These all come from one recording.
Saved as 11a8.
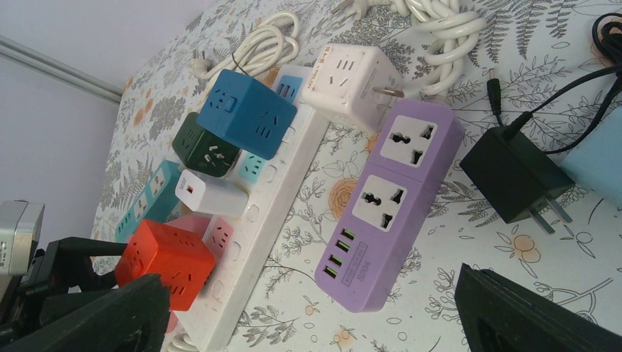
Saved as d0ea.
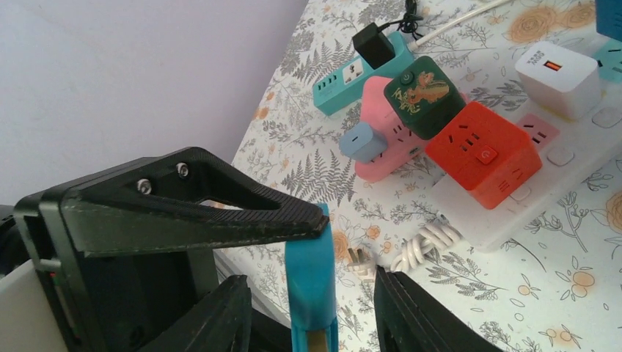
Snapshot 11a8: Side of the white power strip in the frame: left.
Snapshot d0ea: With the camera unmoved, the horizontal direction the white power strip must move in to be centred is left.
